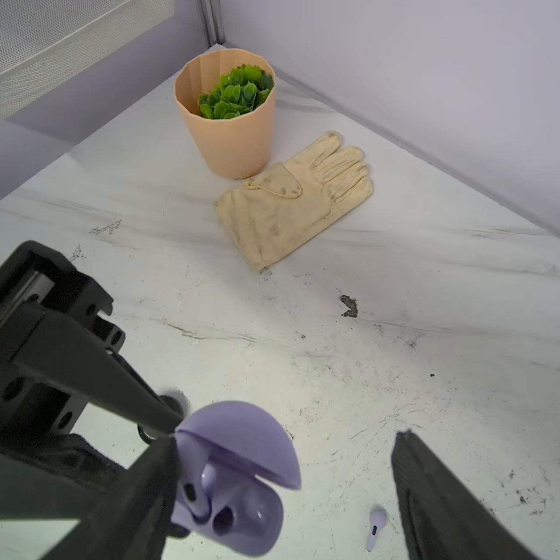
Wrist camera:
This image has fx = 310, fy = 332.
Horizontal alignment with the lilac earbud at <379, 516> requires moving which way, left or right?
Right.
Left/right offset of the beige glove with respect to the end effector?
0.7 centimetres right.
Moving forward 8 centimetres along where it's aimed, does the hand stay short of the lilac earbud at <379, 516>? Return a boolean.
True
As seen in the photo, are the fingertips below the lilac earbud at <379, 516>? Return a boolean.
False.
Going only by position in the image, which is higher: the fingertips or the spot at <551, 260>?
The spot at <551, 260>.
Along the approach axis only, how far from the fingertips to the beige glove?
40.5 centimetres.
